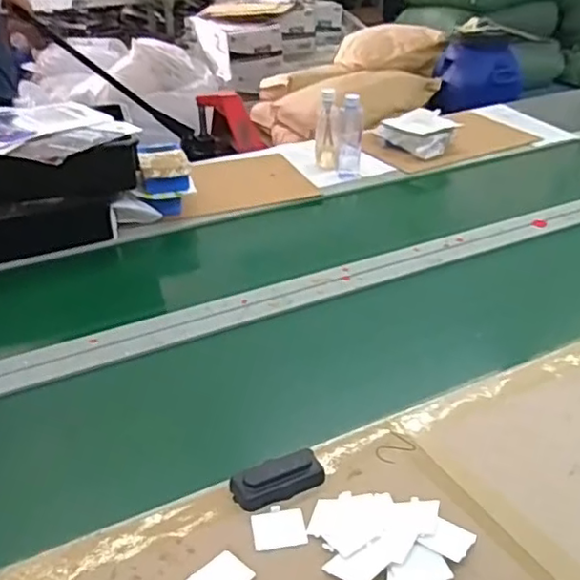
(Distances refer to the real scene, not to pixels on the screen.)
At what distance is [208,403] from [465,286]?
0.481m

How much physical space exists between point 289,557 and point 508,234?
35.52 inches

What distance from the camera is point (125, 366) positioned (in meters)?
0.883

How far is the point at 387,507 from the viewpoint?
0.627 m

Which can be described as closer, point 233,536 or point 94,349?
point 233,536

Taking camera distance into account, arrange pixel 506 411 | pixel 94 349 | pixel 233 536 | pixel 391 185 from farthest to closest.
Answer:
1. pixel 391 185
2. pixel 94 349
3. pixel 506 411
4. pixel 233 536

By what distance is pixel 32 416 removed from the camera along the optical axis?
2.694 ft

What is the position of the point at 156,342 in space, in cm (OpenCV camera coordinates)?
(-20.1, 8.7, 92.0)

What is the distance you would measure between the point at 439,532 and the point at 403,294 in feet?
1.544

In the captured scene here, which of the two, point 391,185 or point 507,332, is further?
point 391,185

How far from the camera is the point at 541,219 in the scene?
132.6 cm

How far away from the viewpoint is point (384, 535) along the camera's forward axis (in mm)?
593

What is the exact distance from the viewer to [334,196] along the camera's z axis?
58.71 inches

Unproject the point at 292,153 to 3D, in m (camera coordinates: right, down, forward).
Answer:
(0.009, -0.346, 1.707)

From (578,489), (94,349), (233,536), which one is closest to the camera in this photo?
(233,536)

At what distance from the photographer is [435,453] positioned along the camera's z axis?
0.725 m

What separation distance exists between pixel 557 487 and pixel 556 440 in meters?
0.084

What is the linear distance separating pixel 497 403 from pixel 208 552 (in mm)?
458

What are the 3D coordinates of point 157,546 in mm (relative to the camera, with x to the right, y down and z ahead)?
(-140, 273, 601)

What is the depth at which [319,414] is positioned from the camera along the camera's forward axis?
84.7 centimetres

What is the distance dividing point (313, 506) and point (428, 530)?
0.129m

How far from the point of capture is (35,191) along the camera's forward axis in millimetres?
1334
